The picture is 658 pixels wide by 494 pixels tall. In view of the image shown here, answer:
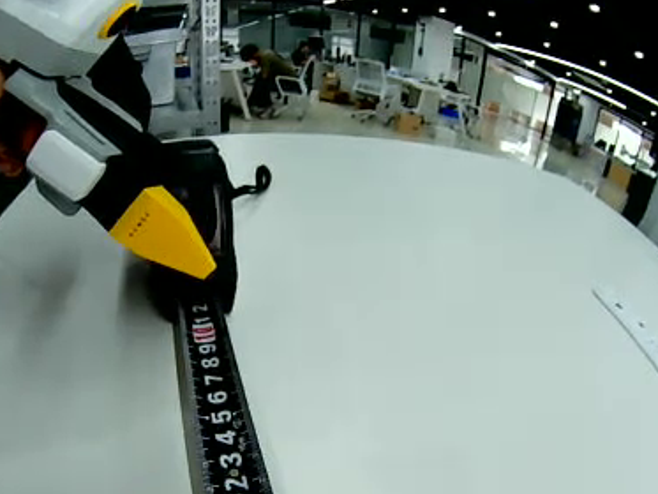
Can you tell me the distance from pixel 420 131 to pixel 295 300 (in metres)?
4.67

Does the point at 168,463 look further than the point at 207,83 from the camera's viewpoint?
No

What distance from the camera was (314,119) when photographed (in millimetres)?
4394

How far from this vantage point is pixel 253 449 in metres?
0.12

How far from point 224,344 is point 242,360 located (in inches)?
0.78

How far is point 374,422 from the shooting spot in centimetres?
15.4

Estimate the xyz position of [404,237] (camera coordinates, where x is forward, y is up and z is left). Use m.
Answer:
(0.315, 0.010, -0.065)

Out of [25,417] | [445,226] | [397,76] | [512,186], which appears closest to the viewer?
[25,417]

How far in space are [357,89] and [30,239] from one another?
5.12 meters

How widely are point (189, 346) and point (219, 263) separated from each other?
0.161ft

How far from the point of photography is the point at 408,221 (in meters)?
0.34

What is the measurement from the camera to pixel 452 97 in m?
4.69

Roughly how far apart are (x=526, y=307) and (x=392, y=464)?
0.17 meters

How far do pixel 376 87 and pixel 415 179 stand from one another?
4.80m

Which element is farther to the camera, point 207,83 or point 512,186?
point 207,83

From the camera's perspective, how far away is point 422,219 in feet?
1.16

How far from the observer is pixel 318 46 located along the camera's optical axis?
16.899ft

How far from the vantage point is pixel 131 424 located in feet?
0.43

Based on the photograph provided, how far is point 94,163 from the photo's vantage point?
0.13m

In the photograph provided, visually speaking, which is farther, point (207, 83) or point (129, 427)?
point (207, 83)

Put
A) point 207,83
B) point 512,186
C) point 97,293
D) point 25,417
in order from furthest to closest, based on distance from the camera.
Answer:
point 207,83
point 512,186
point 97,293
point 25,417

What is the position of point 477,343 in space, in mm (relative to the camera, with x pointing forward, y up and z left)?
(211, -53, -92)

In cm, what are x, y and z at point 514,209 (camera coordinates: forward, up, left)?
(44.1, 5.9, -23.9)
